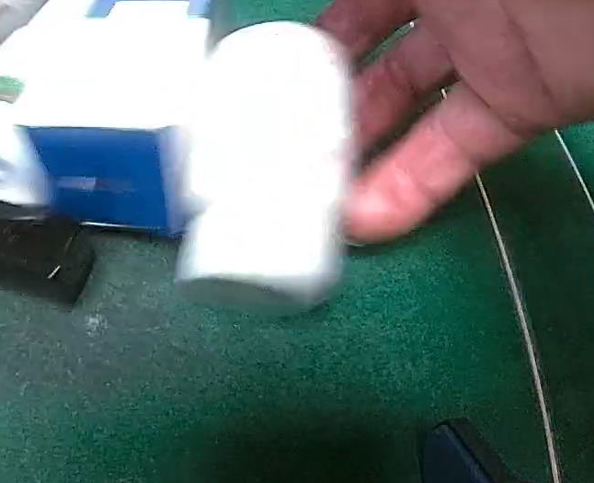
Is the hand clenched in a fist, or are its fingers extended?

Fingers extended

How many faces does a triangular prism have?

Five

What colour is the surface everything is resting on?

Dark green

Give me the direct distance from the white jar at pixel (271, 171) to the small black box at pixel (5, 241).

They're about 6.2 centimeters apart.

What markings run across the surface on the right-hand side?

Thin, pale lines run down the surface on the right.

